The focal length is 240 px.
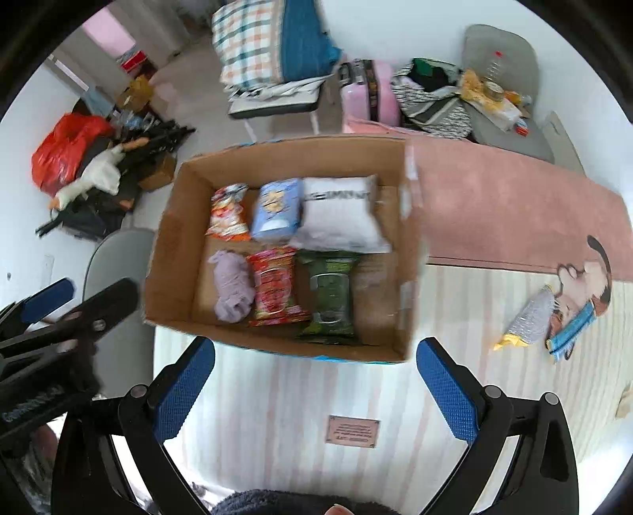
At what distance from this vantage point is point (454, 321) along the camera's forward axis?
29.0cm

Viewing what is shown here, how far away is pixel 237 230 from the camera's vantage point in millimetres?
343

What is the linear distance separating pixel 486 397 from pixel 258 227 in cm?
33.1

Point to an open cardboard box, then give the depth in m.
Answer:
[166,254], 0.309 m

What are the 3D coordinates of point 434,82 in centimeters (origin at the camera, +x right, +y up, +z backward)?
(49.3, 75.9, -68.6)

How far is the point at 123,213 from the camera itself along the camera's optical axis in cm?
146.3

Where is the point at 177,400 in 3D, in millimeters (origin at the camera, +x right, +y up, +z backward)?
(-51, -49, -72)

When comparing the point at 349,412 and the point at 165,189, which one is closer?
the point at 349,412

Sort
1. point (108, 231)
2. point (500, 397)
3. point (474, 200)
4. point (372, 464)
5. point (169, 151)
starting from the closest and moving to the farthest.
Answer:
point (500, 397) < point (372, 464) < point (474, 200) < point (108, 231) < point (169, 151)

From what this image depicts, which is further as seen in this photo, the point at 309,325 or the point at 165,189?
the point at 165,189

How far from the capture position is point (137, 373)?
35.8 centimetres

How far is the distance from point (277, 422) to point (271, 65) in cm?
111.4

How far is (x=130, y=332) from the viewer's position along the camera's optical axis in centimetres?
36.4

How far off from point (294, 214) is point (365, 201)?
0.099m

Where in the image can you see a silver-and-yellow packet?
(525, 320)

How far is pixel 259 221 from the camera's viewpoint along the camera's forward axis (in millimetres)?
344

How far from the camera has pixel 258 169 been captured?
13.35 inches

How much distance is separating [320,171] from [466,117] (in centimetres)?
81.0

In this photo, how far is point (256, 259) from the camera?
13.32 inches
